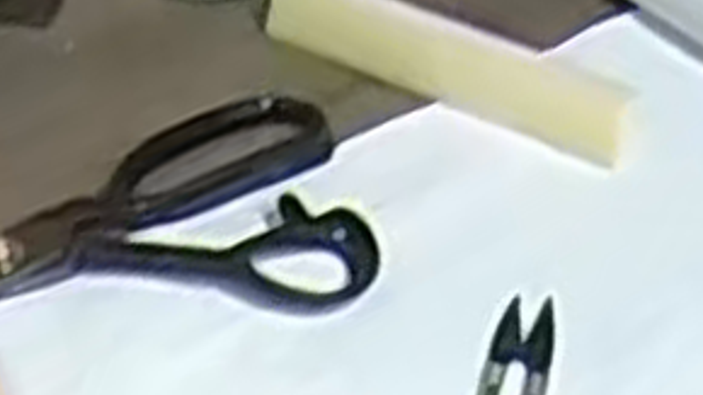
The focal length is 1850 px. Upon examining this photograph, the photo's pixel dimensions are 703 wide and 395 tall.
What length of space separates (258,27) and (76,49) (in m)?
0.073

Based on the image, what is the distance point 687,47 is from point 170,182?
218mm

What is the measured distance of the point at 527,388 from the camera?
60.3 cm

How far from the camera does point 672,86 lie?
0.715 m

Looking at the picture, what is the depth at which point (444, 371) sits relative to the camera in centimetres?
63.1

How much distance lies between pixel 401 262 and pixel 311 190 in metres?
0.043

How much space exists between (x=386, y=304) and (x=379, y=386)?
2.8 cm

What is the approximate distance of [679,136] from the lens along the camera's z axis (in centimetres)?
69.9

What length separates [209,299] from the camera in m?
0.618

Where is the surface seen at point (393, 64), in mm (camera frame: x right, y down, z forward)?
(16, -51, 711)

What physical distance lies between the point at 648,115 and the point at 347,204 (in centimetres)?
13.1

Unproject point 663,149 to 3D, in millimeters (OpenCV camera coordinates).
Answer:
(117, -18, 694)

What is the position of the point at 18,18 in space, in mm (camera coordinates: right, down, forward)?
(-131, -71, 726)

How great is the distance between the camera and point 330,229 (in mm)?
640

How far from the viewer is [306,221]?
639 mm

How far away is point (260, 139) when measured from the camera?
0.678 meters

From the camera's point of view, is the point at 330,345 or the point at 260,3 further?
the point at 260,3

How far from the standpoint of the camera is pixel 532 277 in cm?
64.5

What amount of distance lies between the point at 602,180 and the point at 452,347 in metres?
0.098
